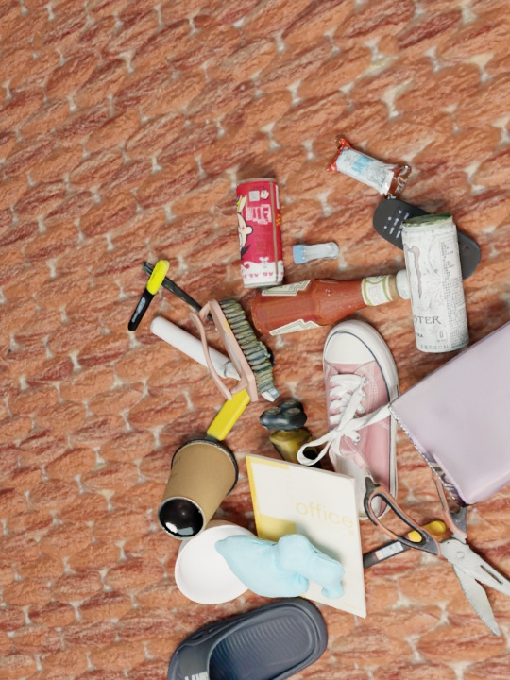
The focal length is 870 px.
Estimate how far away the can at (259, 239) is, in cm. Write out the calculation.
Edge pixels: (256, 178), (264, 287)
Physical span across the view: about 13.8 cm
Apparent span = sqrt((264 - 256)^2 + (287 - 178)^2) = 109 px
Depth = focal length * physical span / apparent span = 870 * 13.8 / 109 = 110.1 cm
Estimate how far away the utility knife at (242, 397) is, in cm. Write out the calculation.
Edge pixels: (270, 350), (211, 438)
Physical span across the view: about 14.0 cm
Apparent span = sqrt((270 - 211)^2 + (438 - 350)^2) = 106 px
Depth = focal length * physical span / apparent span = 870 * 14.0 / 106 = 114.9 cm
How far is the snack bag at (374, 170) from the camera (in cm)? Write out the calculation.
Edge pixels: (334, 154), (405, 184)
Physical span across the view: about 9.0 cm
Apparent span = sqrt((405 - 334)^2 + (184 - 154)^2) = 77 px
Depth = focal length * physical span / apparent span = 870 * 9.0 / 77 = 101.7 cm
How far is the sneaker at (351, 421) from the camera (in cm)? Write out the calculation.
Edge pixels: (363, 321), (359, 499)
Physical span across the view: about 20.9 cm
Apparent span = sqrt((363 - 359)^2 + (499 - 321)^2) = 178 px
Depth = focal length * physical span / apparent span = 870 * 20.9 / 178 = 102.2 cm
